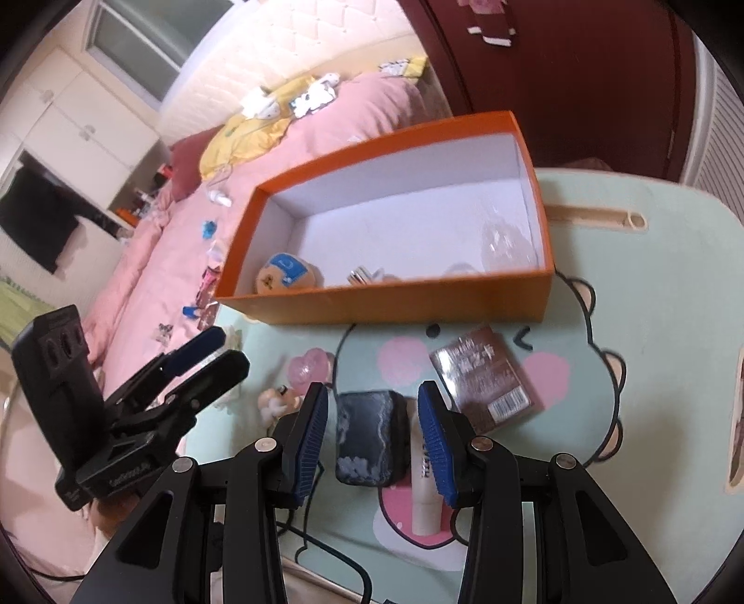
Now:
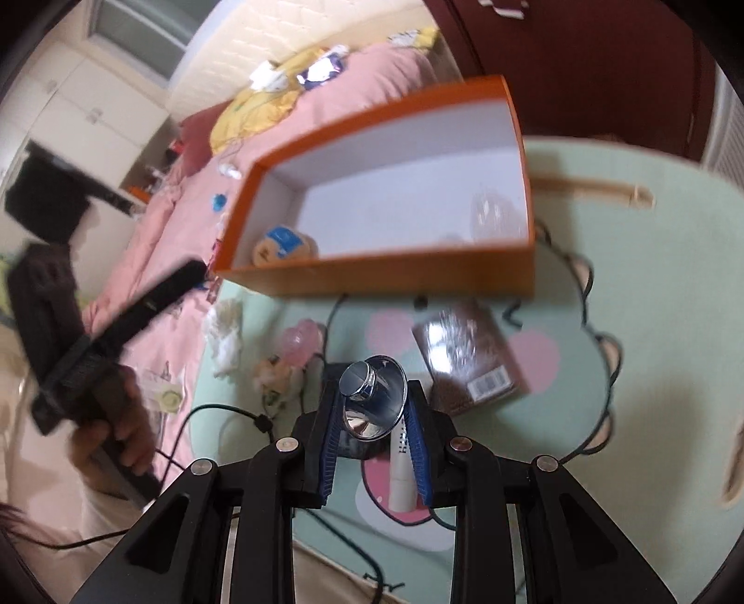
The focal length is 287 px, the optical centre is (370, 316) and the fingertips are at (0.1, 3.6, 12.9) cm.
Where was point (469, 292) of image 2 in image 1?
[481, 319]
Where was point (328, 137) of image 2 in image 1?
[331, 166]
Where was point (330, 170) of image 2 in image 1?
[333, 199]
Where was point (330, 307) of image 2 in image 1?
[338, 336]
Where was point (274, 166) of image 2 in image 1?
[276, 192]
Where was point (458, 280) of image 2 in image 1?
[470, 307]
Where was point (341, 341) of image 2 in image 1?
[352, 370]
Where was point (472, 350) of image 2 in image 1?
[490, 373]
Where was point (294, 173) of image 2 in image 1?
[296, 200]
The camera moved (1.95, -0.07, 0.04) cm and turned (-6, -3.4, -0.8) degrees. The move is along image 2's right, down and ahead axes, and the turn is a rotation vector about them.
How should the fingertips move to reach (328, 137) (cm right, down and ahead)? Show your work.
Same point in image 1: (331, 166)
Lens distortion: too large to triangulate
Depth ~ 20.1 cm
Right of the camera ~ -3.5 cm
Down from the camera ~ -14.7 cm
From the fingertips = (right, down, depth) - fingertips = (-3.5, -14.7, 20.1) - (0.1, 3.6, 12.9) = (-3.6, -18.3, 7.2) cm
Between the fingers? no
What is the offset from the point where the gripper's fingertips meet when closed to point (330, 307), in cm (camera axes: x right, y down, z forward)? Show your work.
Same point in image 1: (338, 336)
Lens distortion: small
With the camera's turn undone = (338, 336) rotated by (6, 3.4, 0.8) degrees = (355, 306)
Parallax in x = 355 - 330 = 25 px
Pixels from centre = 355 - 370 = -15 px
Depth = (focal length * move right - pixels from centre * move ahead) / parallax = (287 * 1.95 - (-15) * 0.04) / 25 = (559.65 - (-0.6)) / 25 = 560.25 / 25 = 22.4 cm
Right of the camera = (x - centre x) * depth / focal length = (330 - 370) * 22.4 / 287 = -3.1 cm
Down from the camera = (y - centre y) * depth / focal length = (307 - 316) * 22.4 / 287 = -0.7 cm
From the fingertips = (right, down, depth) - fingertips = (-3.1, -0.7, 22.4) - (0.1, 3.6, 12.9) = (-3.2, -4.3, 9.5) cm
Between the fingers? no
